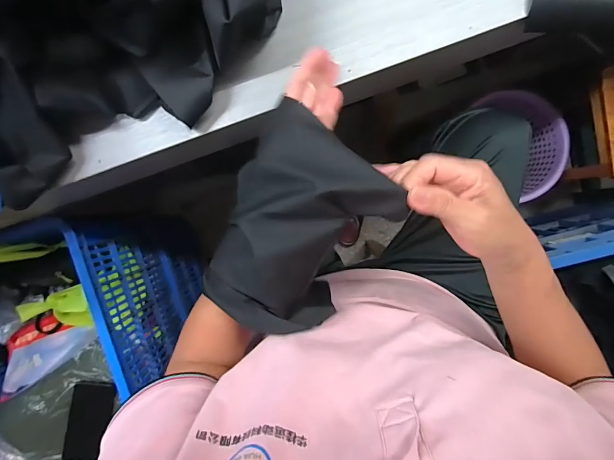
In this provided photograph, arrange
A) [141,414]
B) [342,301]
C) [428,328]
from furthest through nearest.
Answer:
[342,301] → [428,328] → [141,414]

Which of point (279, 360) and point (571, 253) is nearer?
point (279, 360)

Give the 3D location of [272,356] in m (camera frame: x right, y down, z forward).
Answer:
(-0.031, 0.113, 0.321)

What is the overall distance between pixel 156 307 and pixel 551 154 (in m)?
1.017

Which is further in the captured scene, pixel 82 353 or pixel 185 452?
pixel 82 353

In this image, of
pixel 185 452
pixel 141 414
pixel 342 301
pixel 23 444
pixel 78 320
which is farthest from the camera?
pixel 78 320

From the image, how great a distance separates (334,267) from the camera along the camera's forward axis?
1.963 feet

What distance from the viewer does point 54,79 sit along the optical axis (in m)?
0.411

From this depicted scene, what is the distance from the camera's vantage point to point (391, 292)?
1.512 feet

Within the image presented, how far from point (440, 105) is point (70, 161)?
86.9 cm

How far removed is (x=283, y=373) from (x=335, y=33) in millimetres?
393

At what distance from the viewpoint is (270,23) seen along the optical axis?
1.397 feet

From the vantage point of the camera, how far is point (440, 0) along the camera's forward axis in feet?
1.404

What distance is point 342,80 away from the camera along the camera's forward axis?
1.439ft

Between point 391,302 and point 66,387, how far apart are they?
69.9cm

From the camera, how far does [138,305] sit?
765mm

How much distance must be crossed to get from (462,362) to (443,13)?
0.393 meters

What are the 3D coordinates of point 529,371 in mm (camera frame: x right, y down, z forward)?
(186, 119, 305)

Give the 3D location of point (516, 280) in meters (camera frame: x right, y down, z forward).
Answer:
(0.201, 0.049, 0.348)

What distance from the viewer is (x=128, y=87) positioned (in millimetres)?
427

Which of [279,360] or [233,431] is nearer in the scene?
[233,431]

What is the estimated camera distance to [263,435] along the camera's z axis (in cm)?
24.8

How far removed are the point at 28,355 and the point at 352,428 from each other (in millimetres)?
829
